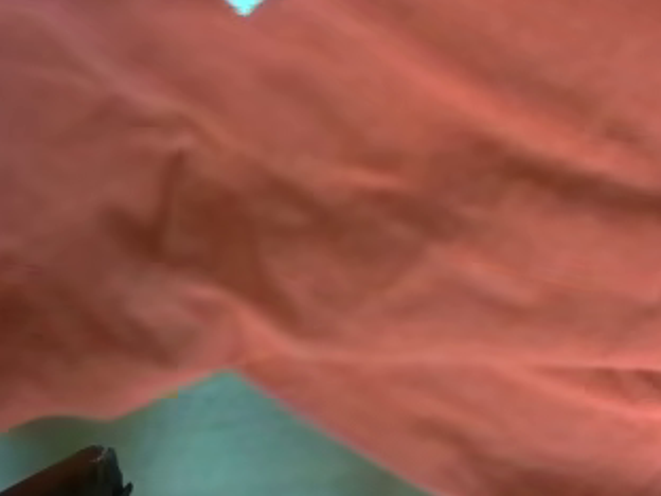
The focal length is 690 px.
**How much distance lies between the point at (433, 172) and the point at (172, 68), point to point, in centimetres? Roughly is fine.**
roughly 9 cm

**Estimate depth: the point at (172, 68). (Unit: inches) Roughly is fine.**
roughly 9 in

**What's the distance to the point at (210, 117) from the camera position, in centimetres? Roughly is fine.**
roughly 24 cm

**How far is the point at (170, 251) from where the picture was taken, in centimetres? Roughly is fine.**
roughly 26 cm

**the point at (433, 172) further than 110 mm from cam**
yes

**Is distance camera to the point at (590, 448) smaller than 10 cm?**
no

